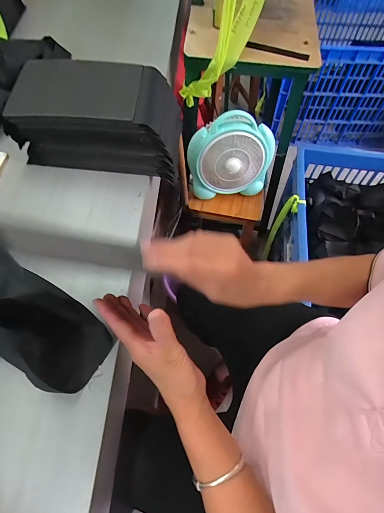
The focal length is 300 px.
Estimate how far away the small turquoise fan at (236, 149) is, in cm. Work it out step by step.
Edge pixels: (232, 109), (232, 194)
Physical size ≈ 24.3 cm
Size in the image = 194 - 109 = 85 px
Depth = focal length * physical size / size in the image = 300 * 24.3 / 85 = 85.8 cm
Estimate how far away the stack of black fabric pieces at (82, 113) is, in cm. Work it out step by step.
Edge pixels: (5, 104), (181, 126)
Physical size ≈ 34.1 cm
Size in the image = sqrt((181 - 5)^2 + (126 - 104)^2) = 177 px
Depth = focal length * physical size / size in the image = 300 * 34.1 / 177 = 57.8 cm
